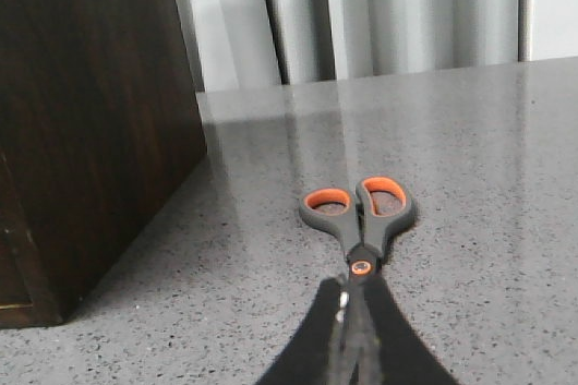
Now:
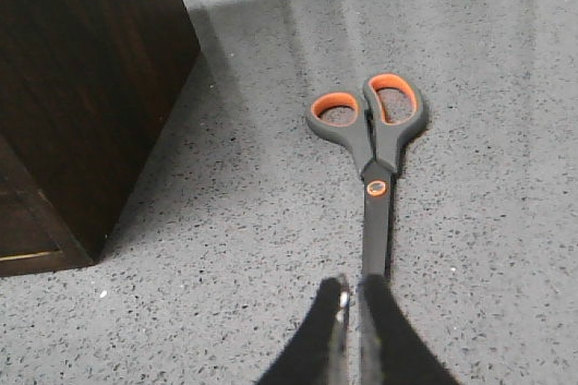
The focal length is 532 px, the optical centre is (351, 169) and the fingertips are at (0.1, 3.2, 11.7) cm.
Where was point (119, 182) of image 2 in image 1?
[106, 245]
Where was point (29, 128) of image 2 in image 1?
[34, 170]
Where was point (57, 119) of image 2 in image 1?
[61, 170]
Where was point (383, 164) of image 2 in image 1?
[370, 248]
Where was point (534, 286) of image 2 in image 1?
[517, 366]
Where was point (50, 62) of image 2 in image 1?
[68, 119]
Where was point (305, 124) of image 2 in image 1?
[297, 215]
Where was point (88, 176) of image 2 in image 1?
[78, 233]
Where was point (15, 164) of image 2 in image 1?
[12, 198]
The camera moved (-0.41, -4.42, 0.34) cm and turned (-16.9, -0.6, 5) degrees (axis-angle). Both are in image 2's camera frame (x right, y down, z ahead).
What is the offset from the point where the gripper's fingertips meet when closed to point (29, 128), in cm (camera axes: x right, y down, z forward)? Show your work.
In image 1: (34, 170)
Lens distortion: small
With the camera's turn undone = (34, 170) rotated by (16.9, 0.6, -5) degrees = (25, 38)
Parallax in y = 38 - 128 = -90 px
Pixels from centre = 38 - 169 = -131 px
Depth = (focal length · move down - pixels from centre · move ahead) / parallax = (532 · (-4.42) - (-131) · 0.34) / (-90) = (-2351.44 - (-44.54)) / (-90) = -2306.9 / (-90) = 25.6 cm
Right of the camera ≈ -15.2 cm
Down from the camera ≈ -2.0 cm
Offset = (right, down, depth) - fingertips = (-15.2, -2.0, 25.6) - (0.1, 3.2, 11.7) = (-15.3, -5.2, 13.9) cm
If I closed now, would that point be between the fingertips? no
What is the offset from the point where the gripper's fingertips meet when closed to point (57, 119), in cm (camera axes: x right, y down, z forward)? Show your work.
In image 1: (61, 170)
Lens distortion: small
With the camera's turn undone = (61, 170) rotated by (16.9, 0.6, -5) degrees = (52, 36)
Parallax in y = 36 - 119 = -83 px
Pixels from centre = 36 - 169 = -133 px
Depth = (focal length · move down - pixels from centre · move ahead) / parallax = (532 · (-4.42) - (-133) · 0.34) / (-83) = (-2351.44 - (-45.22)) / (-83) = -2306.22 / (-83) = 27.8 cm
Right of the camera ≈ -15.2 cm
Down from the camera ≈ -2.6 cm
Offset = (right, down, depth) - fingertips = (-15.2, -2.6, 27.8) - (0.1, 3.2, 11.7) = (-15.3, -5.8, 16.1) cm
If I closed now, would that point be between the fingertips? no
